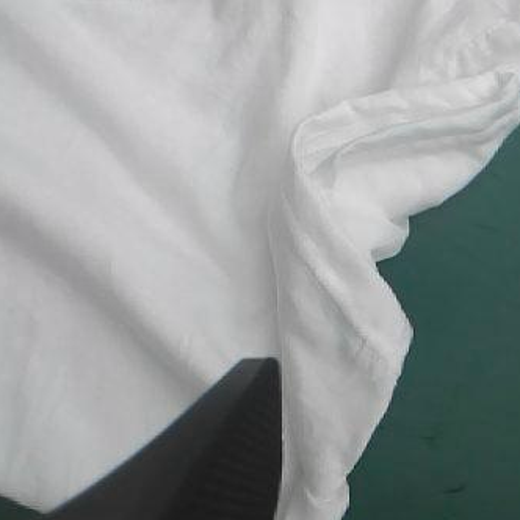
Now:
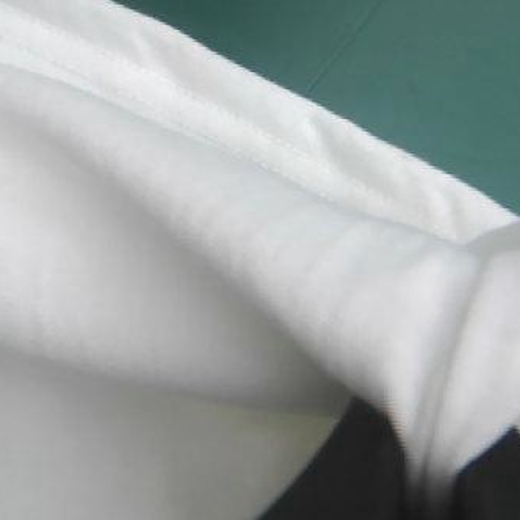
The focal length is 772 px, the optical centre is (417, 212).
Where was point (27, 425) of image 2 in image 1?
[226, 56]
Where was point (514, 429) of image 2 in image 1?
on the gripper
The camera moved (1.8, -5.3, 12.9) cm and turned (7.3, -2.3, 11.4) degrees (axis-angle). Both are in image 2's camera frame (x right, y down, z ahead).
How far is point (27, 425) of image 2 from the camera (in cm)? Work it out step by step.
Same point in image 1: (226, 56)
Lens distortion: small
Without the rotation = (226, 56) rotated by (-7.3, 2.3, -11.4) degrees = (244, 193)
Parallax in y = 193 − 425 = -232 px
Pixels from centre = 193 − 212 = -19 px
Depth = (focal length × move down − pixels from centre × move ahead) / parallax = (772 × (-5.3) − (-19) × 12.9) / (-232) = (-4091.6 − (-245.1)) / (-232) = -3846.5 / (-232) = 16.6 cm
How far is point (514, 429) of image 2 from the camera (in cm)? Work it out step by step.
Same point in image 1: it moves with the camera, so can't triangulate
Depth ≈ 9.6 cm
